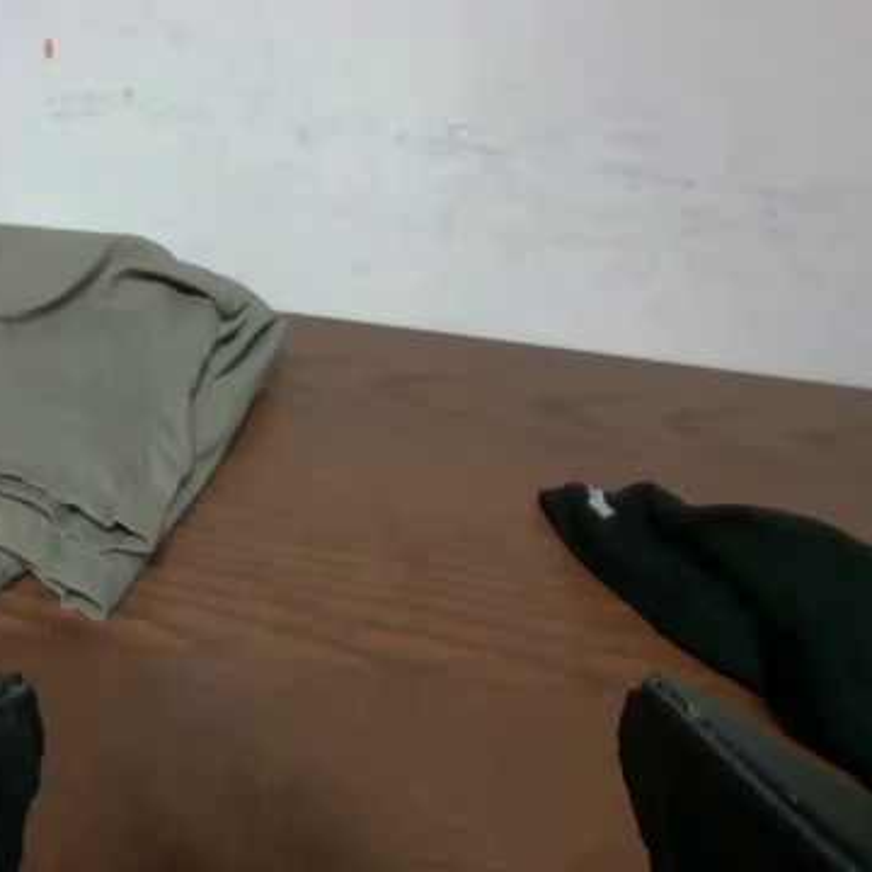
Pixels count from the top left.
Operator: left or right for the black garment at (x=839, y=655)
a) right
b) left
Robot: a
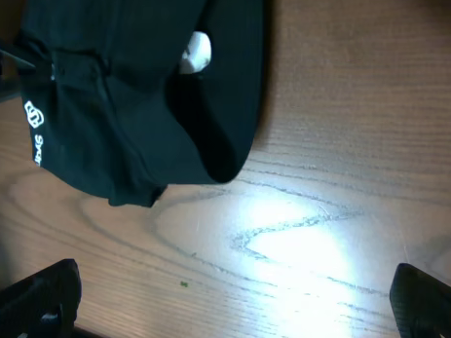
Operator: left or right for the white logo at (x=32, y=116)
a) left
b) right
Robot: a
